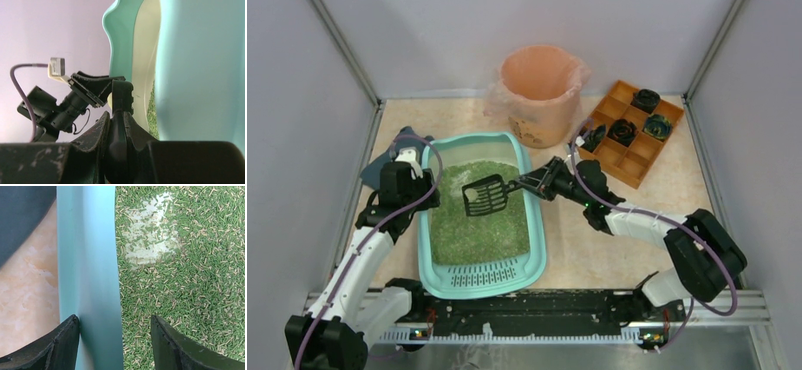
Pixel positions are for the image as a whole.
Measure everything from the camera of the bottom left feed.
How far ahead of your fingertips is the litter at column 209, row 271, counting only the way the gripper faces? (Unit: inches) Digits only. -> 4.4
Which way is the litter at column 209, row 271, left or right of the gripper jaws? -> right
